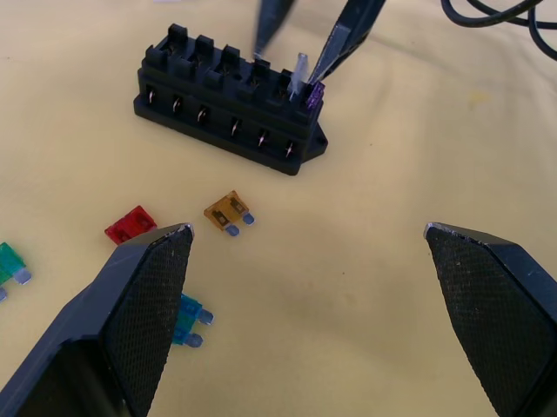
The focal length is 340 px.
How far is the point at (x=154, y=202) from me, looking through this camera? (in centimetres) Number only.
15.9

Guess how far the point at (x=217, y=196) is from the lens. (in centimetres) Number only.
16.8

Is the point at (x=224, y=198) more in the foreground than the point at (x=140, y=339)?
no

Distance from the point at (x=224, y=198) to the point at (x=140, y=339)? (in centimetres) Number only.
10.3

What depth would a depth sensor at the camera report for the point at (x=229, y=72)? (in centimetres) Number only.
18.1

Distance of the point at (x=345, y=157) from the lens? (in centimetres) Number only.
19.5

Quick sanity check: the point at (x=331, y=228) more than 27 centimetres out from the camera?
no

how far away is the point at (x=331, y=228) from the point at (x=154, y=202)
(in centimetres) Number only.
8.5

